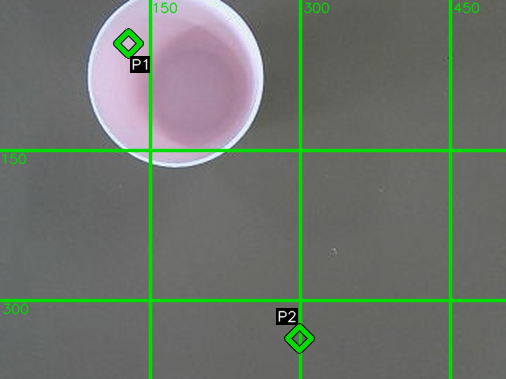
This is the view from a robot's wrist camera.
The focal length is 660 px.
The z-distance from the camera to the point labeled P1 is 318 millimeters.
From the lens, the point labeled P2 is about 372 millimeters away.
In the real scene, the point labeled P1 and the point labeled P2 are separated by 185 millimeters, point to point.
